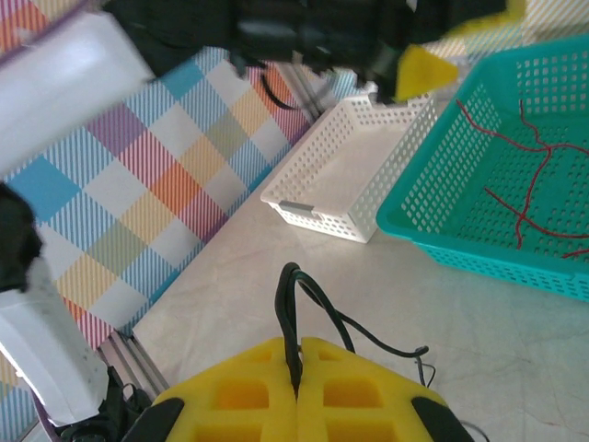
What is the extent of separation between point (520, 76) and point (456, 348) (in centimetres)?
40.0

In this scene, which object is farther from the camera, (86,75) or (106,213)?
(106,213)

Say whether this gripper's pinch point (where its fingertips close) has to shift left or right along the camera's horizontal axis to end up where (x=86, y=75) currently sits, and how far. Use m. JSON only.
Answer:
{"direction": "left", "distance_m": 0.138}

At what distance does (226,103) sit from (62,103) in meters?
0.62

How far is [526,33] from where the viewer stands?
53.9 centimetres

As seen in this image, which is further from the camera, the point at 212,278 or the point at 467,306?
the point at 212,278

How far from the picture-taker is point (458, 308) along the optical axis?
41.2cm

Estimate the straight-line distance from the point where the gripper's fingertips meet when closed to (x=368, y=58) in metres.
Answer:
0.25

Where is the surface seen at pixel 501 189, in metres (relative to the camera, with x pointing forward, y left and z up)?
(0.484, -0.284, 0.045)

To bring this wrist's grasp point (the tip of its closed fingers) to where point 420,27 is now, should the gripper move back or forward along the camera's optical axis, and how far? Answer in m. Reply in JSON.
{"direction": "forward", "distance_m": 0.144}

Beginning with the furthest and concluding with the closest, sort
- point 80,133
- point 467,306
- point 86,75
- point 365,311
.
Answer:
point 80,133, point 365,311, point 467,306, point 86,75

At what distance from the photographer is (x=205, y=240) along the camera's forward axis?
0.86 m

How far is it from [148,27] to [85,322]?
67.3 centimetres

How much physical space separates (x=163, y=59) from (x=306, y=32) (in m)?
0.10

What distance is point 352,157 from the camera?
0.72 metres

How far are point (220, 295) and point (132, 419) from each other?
238 mm

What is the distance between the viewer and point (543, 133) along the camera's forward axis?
20.02 inches

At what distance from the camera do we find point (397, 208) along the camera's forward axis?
433mm

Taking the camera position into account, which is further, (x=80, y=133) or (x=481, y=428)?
(x=80, y=133)

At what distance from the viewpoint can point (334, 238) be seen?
1.965 feet

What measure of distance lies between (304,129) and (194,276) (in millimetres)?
505

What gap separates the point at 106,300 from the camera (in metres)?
0.74

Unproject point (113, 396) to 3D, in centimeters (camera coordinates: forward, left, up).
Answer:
(44.2, 21.8, -21.5)

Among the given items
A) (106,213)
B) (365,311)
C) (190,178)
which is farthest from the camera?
(190,178)

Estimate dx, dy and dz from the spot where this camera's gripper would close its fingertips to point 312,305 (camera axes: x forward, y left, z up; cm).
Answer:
(43.6, -3.1, -8.6)

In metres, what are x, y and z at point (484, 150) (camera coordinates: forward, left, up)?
(0.528, -0.286, 0.105)

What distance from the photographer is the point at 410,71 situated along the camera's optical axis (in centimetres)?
33.4
